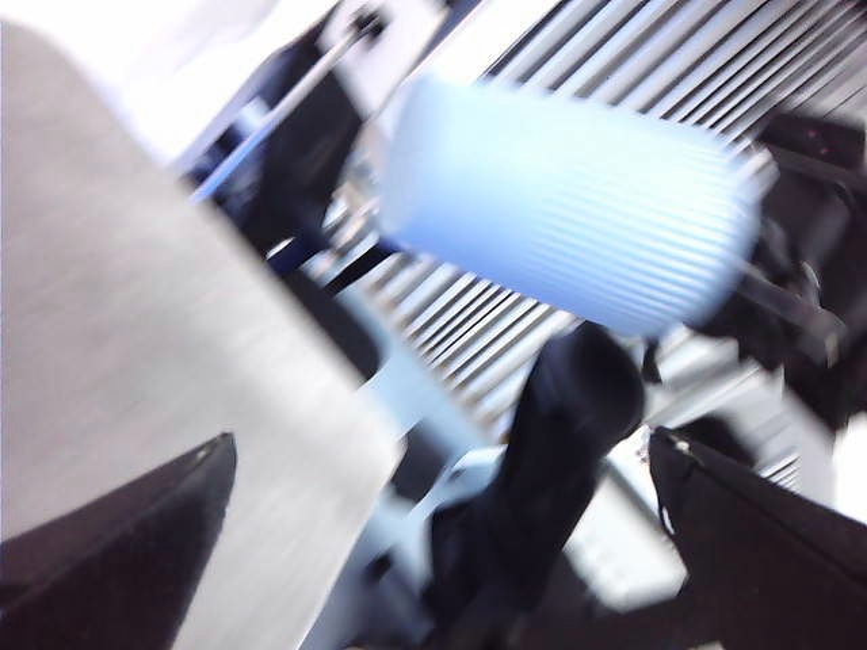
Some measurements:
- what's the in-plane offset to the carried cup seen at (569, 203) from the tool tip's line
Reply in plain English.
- In its own frame, the gripper should go toward the carried cup seen at (569, 203) by 4 cm right and 4 cm up.
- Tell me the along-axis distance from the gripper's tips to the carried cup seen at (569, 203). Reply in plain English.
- The forward offset of the carried cup seen at (569, 203) from the gripper's fingertips along the gripper's pointing direction is 9 cm.
